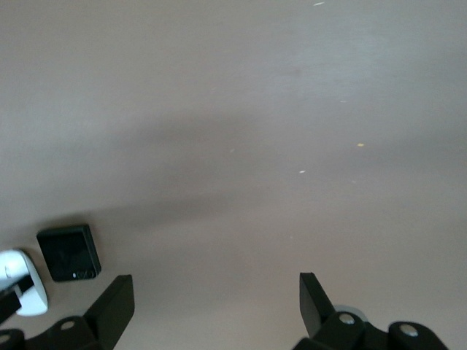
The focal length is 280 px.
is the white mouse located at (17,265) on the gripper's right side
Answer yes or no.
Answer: No
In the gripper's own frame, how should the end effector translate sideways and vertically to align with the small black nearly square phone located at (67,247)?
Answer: 23.3cm to the left and 7.3cm down
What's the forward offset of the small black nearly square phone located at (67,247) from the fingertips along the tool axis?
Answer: About 24.2cm
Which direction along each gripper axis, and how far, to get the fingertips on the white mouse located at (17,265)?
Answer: 31.6cm to the left, 10.5cm down and 25.0cm forward
